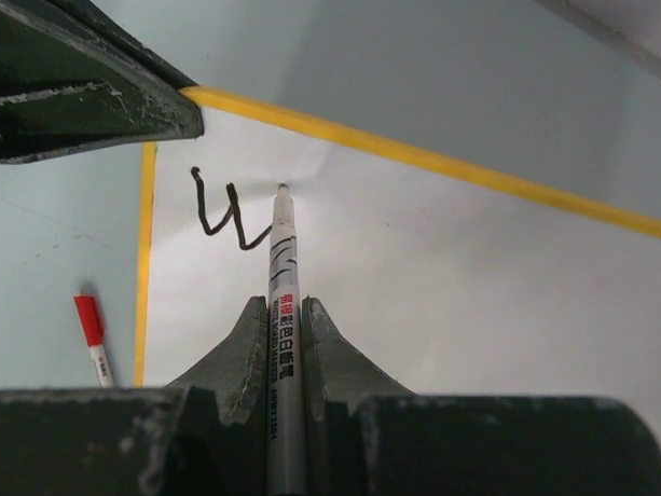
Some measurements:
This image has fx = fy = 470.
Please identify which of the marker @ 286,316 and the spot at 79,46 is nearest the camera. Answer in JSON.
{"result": "marker @ 286,316"}
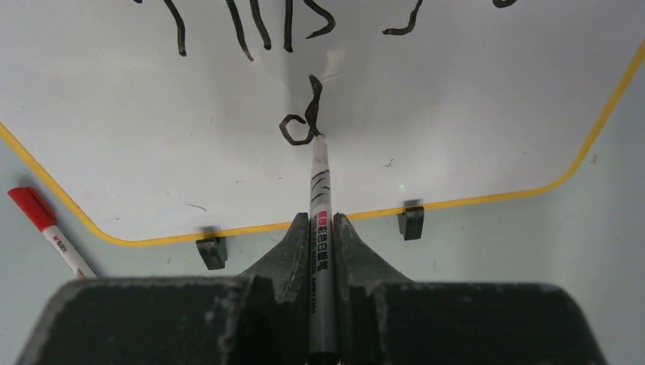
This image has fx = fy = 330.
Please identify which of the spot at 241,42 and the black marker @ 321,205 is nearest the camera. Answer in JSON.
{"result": "black marker @ 321,205"}
